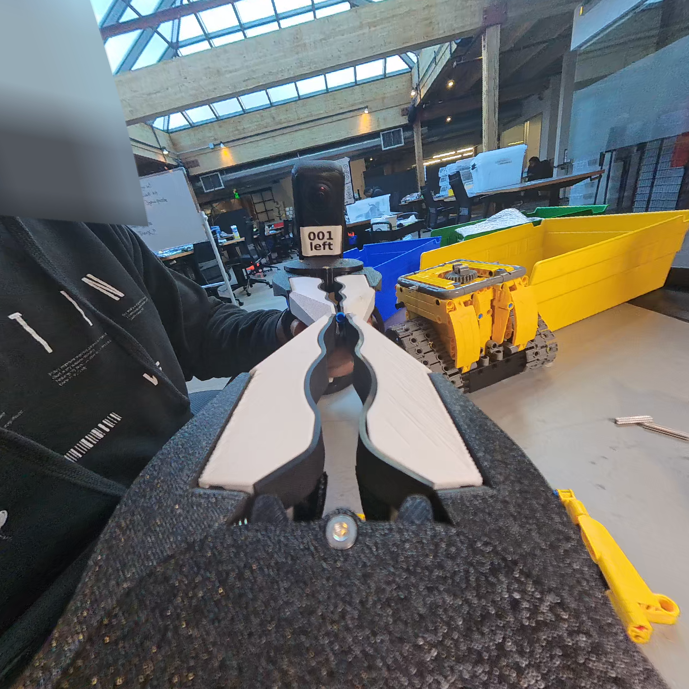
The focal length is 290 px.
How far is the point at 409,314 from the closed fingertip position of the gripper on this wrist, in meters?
0.189

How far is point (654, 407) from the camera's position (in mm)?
234

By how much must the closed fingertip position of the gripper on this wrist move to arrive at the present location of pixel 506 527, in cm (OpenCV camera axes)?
(3.1, 5.0, -9.7)

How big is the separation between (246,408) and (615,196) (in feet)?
21.050

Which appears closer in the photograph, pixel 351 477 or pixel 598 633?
pixel 598 633

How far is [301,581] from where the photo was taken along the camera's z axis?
0.045 metres

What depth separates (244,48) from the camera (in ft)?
12.770

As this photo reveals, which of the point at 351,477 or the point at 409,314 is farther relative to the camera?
the point at 409,314

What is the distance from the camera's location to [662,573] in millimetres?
142

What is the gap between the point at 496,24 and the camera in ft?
13.071

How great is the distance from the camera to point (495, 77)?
429.3cm

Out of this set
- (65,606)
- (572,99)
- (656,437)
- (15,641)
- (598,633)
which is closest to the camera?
(598,633)

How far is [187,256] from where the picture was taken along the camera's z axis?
10.952 ft

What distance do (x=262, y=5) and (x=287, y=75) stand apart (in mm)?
1396

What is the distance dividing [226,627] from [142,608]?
13 mm

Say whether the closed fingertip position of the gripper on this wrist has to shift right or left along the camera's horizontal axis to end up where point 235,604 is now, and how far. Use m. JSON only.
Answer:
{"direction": "left", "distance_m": 0.016}

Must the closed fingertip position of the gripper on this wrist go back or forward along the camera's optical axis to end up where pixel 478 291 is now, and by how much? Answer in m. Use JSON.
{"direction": "forward", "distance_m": 0.105}

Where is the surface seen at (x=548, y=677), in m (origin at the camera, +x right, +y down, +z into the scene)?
(0.026, 0.043, 0.037)

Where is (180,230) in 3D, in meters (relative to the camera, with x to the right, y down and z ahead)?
(-1.474, -1.028, 2.601)

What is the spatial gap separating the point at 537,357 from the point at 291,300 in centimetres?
24.5

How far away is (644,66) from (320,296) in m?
6.131

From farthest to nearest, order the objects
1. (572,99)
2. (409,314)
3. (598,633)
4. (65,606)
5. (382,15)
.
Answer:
(572,99) → (382,15) → (409,314) → (65,606) → (598,633)

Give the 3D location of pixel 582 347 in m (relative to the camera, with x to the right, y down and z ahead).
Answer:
(0.270, 0.003, 0.328)

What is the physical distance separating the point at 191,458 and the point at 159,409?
0.255 m

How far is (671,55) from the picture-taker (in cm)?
332.5

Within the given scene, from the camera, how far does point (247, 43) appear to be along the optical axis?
152.58 inches

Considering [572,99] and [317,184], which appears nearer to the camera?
[317,184]
